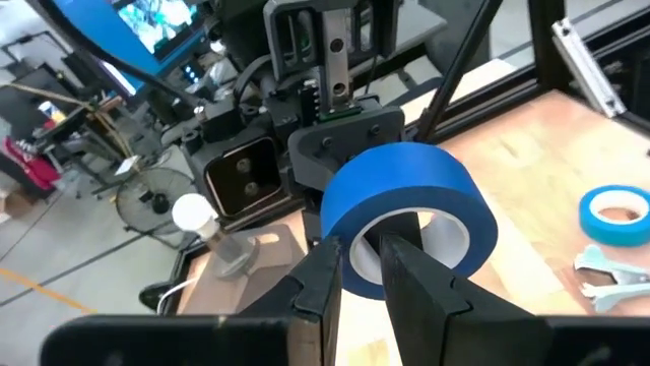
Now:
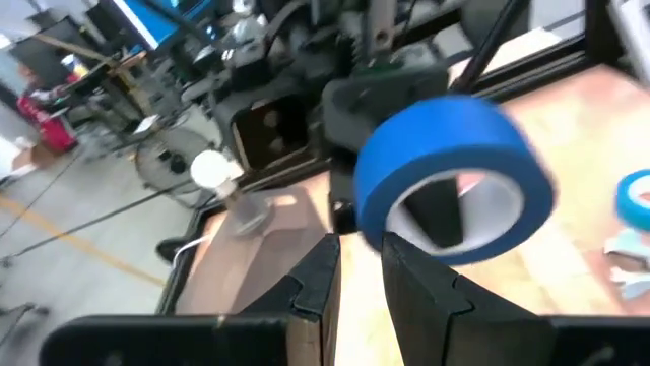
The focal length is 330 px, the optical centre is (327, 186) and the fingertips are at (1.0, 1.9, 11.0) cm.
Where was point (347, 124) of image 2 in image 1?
[313, 168]
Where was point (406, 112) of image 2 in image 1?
[362, 156]
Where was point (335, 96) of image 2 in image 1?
[300, 143]
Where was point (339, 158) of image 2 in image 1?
[309, 197]
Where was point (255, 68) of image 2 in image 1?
[226, 119]
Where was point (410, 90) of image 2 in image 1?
[369, 133]
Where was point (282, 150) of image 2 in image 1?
[257, 194]
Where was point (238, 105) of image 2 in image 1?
[210, 155]
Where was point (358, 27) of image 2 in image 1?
[318, 77]
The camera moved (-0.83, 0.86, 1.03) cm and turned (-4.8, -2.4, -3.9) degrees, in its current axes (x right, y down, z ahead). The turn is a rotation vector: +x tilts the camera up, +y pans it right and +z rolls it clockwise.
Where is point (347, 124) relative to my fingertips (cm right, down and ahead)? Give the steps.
Same point in image 1: (313, 168)
Lens distortion: small
Corrected for the turn = (313, 168) rotated by (4.8, 2.4, 3.9) degrees = (329, 140)
Parallax in x = 329 - 347 = -18 px
Pixels from centre = 329 - 327 = 2 px
Depth = (focal length · move right - pixels from centre · move ahead) / parallax = (330 · (-0.83) - 2 · 1.03) / (-18) = (-273.9 - 2.06) / (-18) = -275.96 / (-18) = 15.3 cm
Right of the camera = (x - centre x) · depth / focal length = (347 - 327) · 15.3 / 330 = 0.9 cm
Down from the camera = (y - centre y) · depth / focal length = (124 - 186) · 15.3 / 330 = -2.9 cm
From the fingertips = (right, down, depth) - fingertips = (0.9, -2.9, 15.3) - (1.0, 1.9, 11.0) = (-0.1, -4.8, 4.3) cm
Would closing now pinch that exact spot? no
